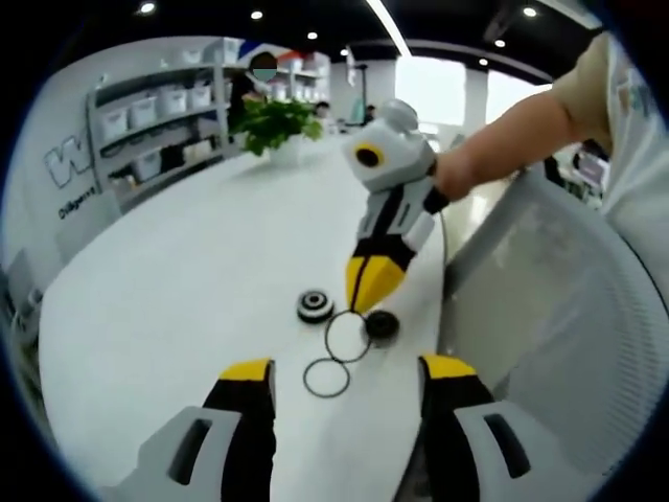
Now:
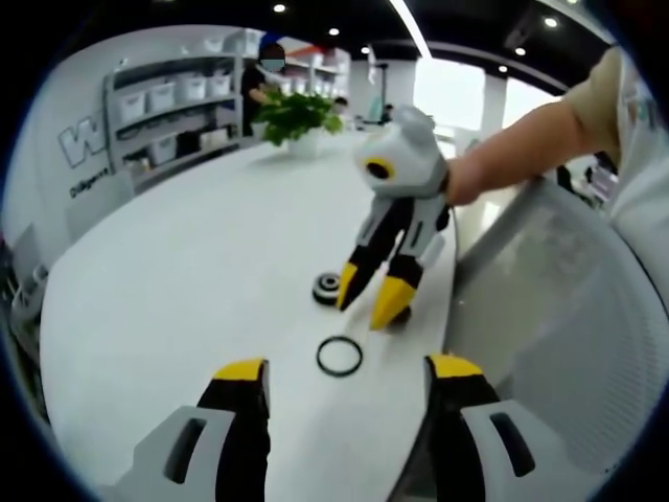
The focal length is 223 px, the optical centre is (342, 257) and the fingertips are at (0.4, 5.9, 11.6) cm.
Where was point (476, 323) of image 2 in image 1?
[470, 327]
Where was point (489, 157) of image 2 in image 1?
[476, 149]
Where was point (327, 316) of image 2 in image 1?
[313, 336]
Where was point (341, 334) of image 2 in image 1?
[327, 355]
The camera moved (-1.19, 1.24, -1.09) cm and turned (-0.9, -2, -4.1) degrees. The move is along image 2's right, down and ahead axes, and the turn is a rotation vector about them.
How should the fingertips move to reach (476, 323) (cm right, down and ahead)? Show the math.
In image 1: (470, 327)
Lens distortion: too large to triangulate
Depth by eye ≈ 25.3 cm
Right of the camera ≈ 18.1 cm
Down from the camera ≈ 9.0 cm
From the fingertips = (right, down, depth) − fingertips = (18.1, 9.0, 25.3) − (0.4, 5.9, 11.6) = (17.7, 3.1, 13.7) cm
Would the fingertips close on that exact spot? no
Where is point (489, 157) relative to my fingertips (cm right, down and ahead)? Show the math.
In image 1: (476, 149)
Lens distortion: too large to triangulate
Depth by eye ≈ 20.3 cm
Right of the camera ≈ 17.6 cm
Down from the camera ≈ -11.9 cm
From the fingertips = (right, down, depth) − fingertips = (17.6, -11.9, 20.3) − (0.4, 5.9, 11.6) = (17.2, -17.8, 8.7) cm
Would the fingertips close on that exact spot? no
